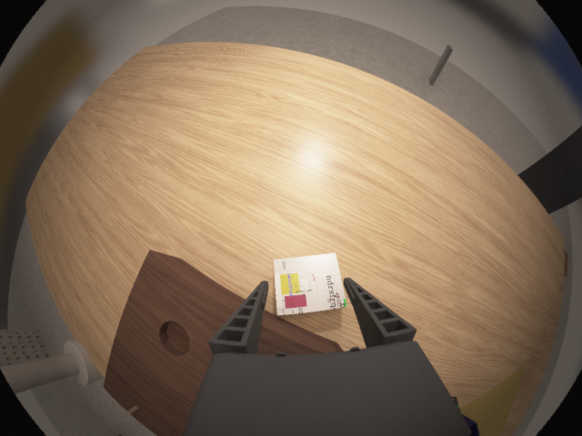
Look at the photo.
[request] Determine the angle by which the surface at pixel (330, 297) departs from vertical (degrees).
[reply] 71
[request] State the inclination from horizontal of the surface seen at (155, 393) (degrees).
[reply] 0
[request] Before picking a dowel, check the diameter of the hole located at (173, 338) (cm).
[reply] 3
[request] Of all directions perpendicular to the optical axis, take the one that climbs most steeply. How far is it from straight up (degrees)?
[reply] 72
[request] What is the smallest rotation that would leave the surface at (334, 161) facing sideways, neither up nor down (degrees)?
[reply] 90
